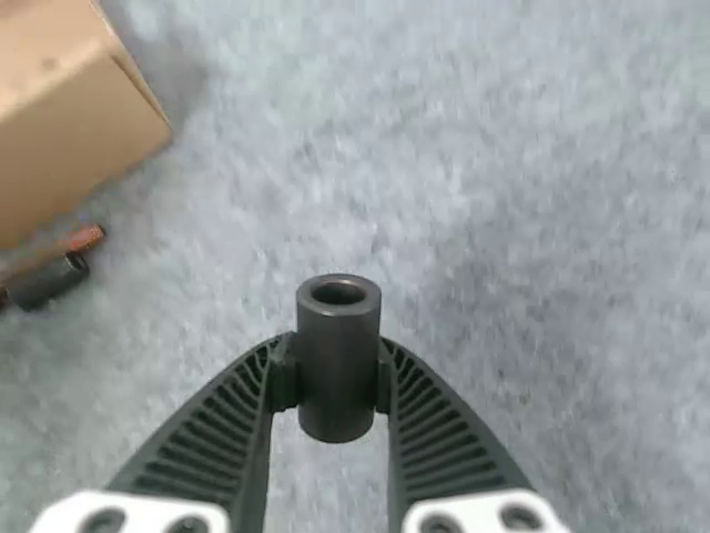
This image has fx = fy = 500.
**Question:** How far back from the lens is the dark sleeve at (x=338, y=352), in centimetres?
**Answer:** roughly 11.3 cm

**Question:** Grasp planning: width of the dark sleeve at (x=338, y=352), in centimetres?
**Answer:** roughly 2.1 cm

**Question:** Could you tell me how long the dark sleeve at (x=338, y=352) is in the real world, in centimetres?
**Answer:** roughly 4.2 cm

